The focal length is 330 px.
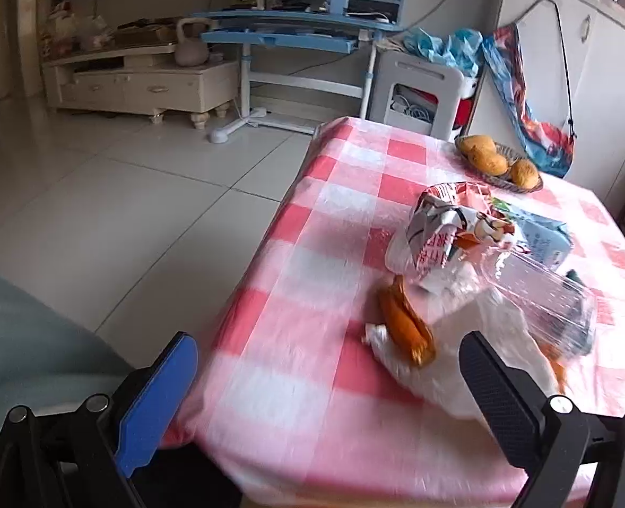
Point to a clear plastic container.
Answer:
(541, 291)

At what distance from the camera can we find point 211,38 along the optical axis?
3.202 ft

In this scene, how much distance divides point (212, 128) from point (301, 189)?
53.38 inches

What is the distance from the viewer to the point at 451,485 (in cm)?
13.8

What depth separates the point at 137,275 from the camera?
791 mm

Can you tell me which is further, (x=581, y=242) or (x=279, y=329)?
(x=581, y=242)

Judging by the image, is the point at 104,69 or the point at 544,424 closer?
the point at 544,424

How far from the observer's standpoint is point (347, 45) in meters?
0.859

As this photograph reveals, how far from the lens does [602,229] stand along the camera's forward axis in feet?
1.184

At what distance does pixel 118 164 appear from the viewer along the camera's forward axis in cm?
119.6

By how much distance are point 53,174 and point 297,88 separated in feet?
4.192

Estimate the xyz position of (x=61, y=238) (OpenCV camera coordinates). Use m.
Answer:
(-0.842, -0.045, 0.858)

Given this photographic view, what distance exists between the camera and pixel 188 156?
1.270 metres

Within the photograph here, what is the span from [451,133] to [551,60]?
552mm

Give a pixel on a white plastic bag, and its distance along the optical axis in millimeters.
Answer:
(445, 376), 162 millimeters

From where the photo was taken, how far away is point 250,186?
1.149 m

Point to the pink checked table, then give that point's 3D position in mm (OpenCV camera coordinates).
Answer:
[307,376], at (-3, 74, 189)

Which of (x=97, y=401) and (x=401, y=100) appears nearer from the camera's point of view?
(x=97, y=401)

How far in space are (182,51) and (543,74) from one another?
5.117ft

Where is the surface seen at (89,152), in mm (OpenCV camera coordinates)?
(-1101, -485, 1274)

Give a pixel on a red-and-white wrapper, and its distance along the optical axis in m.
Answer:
(445, 227), 0.183 m
